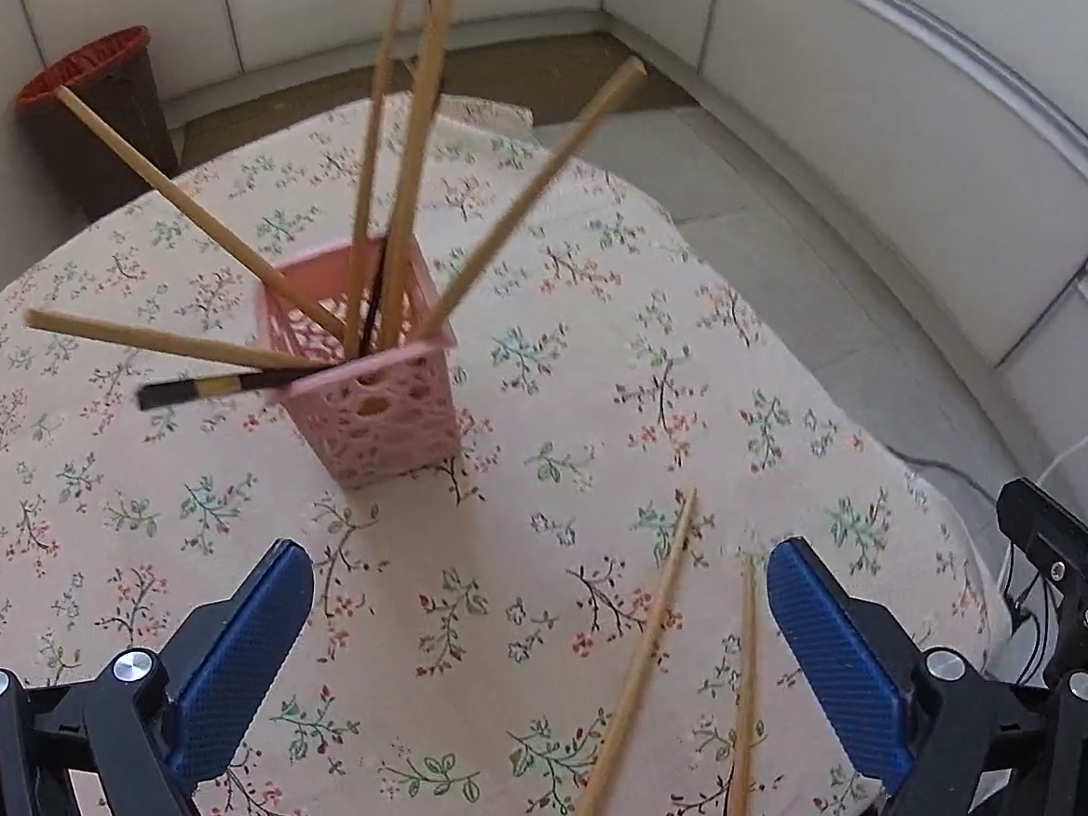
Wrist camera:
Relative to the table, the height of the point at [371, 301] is 7.7 centimetres.
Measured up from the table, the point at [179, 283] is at 0.0 centimetres.
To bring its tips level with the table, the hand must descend 14.3 centimetres.
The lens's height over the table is 27.1 centimetres.
